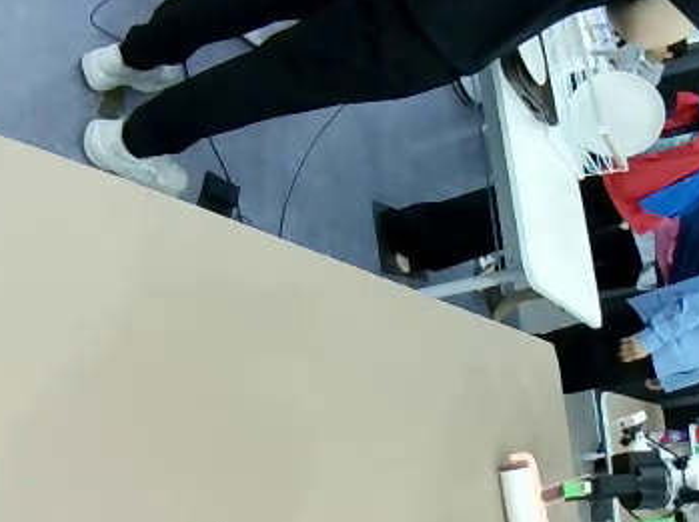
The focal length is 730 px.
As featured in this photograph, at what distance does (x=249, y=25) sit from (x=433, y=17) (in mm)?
455

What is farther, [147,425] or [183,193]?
[183,193]

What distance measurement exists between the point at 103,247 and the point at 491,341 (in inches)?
26.21

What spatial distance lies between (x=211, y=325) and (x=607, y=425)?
5.831 ft

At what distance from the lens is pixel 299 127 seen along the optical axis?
2.324 m

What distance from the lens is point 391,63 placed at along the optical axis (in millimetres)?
1173

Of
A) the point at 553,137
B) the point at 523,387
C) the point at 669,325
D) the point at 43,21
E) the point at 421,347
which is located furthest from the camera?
the point at 669,325

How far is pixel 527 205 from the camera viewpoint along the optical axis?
1.349 meters

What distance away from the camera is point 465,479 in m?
0.832

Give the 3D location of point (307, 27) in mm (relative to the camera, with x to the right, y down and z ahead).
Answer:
(-78, -407, 1223)

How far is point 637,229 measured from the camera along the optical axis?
6.718 ft

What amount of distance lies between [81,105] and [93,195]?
48.43 inches

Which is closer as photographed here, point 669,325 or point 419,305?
point 419,305

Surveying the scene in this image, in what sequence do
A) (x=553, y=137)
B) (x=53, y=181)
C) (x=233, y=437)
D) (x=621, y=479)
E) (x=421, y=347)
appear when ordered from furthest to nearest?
(x=553, y=137)
(x=621, y=479)
(x=421, y=347)
(x=233, y=437)
(x=53, y=181)

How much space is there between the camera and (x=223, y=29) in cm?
141.6

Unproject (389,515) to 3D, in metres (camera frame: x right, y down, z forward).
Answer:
(0.036, 0.243, 0.668)

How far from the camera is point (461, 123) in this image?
3.691 metres

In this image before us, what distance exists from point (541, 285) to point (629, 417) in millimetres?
1083

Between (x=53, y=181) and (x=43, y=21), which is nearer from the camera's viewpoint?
(x=53, y=181)

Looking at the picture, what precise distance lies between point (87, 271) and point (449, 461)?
516 mm

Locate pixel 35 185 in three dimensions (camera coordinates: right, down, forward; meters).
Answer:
(-0.191, -0.049, 0.414)

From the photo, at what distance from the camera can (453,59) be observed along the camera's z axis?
3.733 feet

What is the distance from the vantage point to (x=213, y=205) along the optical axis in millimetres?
1846
